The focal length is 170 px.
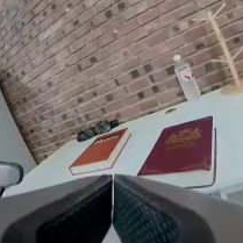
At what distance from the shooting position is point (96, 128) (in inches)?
39.35

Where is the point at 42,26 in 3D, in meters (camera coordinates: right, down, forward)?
(-0.506, -0.595, 0.946)

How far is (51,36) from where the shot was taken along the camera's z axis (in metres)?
0.95

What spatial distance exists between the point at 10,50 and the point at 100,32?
2.447 feet

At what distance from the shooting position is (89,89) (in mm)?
1007

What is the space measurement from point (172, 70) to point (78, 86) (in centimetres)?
55.4

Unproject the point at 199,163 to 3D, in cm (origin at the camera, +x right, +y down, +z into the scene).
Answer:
(14.3, 8.0, 31.6)

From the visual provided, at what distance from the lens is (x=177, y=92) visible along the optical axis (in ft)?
2.85

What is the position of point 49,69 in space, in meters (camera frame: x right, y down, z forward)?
(-0.467, -0.328, 1.043)

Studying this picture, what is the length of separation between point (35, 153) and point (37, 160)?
7.9 cm

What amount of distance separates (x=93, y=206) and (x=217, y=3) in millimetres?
929

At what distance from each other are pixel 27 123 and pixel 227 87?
4.416 feet

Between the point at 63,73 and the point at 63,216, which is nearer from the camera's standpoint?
the point at 63,216

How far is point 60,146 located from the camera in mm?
1246

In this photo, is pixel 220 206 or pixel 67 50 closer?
pixel 220 206

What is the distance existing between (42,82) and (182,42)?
2.974ft

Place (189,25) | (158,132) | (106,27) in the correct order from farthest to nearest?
(106,27) > (189,25) > (158,132)

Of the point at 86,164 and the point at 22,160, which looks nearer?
the point at 86,164

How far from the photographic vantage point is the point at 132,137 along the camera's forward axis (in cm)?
74.0

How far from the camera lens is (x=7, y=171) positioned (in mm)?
156

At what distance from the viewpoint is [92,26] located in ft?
2.83

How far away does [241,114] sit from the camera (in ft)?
1.57

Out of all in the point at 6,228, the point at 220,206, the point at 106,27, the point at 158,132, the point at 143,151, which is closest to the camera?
the point at 6,228
